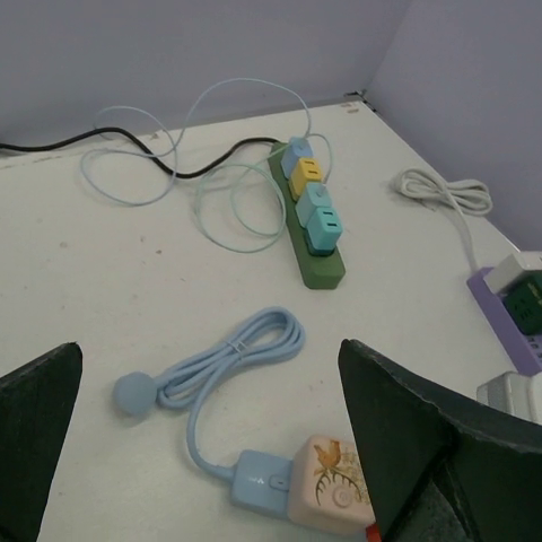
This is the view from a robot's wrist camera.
### When painting this scene from back to front, would the beige cube located at x=330, y=501 be painted before the green power strip located at x=322, y=271?
(a) no (b) yes
a

### Does a band rising from the image's bottom edge touch the beige cube located at x=330, y=501 before it touches the green power strip located at x=322, y=271?
(a) no (b) yes
b

